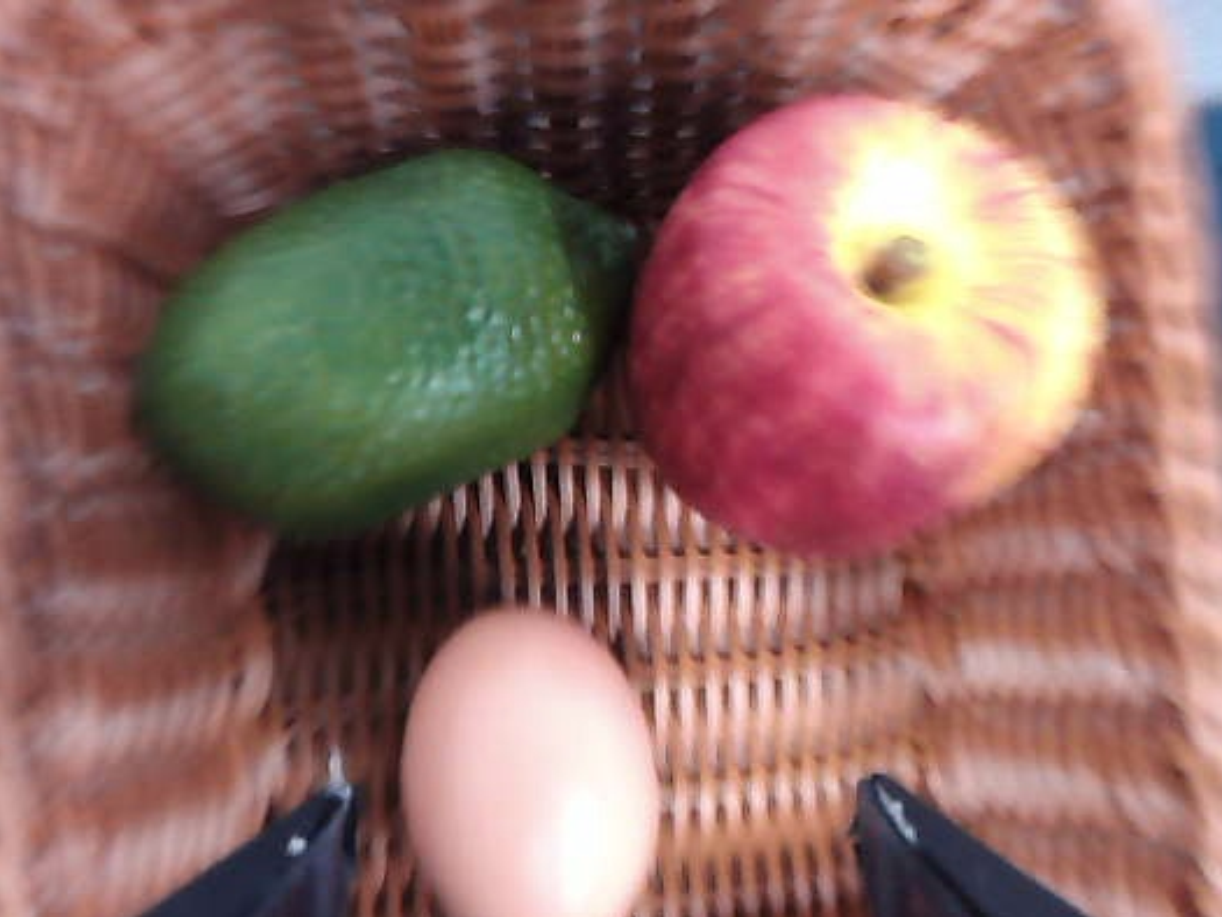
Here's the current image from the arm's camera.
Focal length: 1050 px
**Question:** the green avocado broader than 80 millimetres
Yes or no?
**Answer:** no

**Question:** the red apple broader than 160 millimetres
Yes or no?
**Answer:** no

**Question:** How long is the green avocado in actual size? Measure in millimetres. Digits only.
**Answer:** 85

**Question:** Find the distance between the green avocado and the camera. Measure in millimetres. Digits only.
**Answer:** 153

